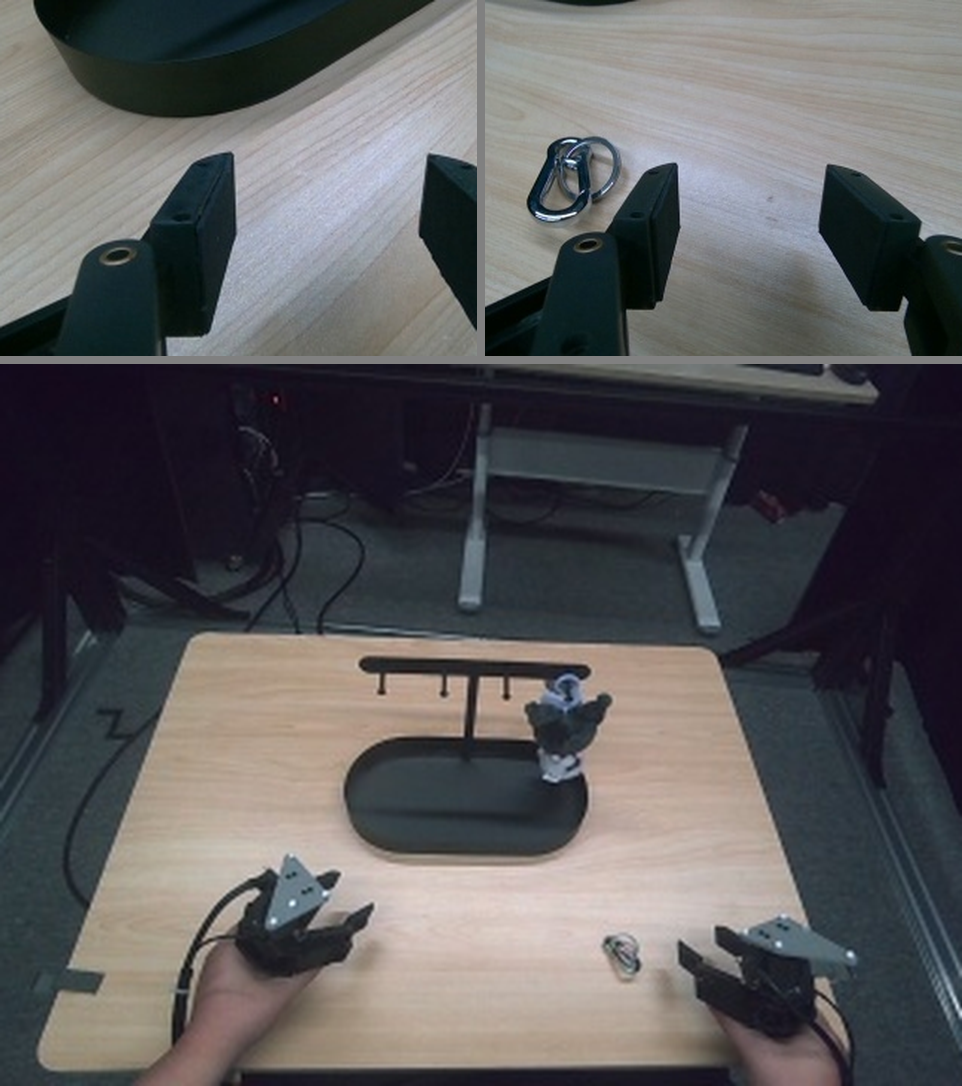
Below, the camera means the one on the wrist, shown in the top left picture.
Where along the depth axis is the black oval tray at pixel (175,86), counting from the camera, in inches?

6.7

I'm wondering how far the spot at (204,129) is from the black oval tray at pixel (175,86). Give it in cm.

2.2

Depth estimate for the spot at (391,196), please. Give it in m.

0.144

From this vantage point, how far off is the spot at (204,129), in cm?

17.8

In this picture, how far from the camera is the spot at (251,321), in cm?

12.7

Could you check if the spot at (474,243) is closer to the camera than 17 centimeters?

Yes.

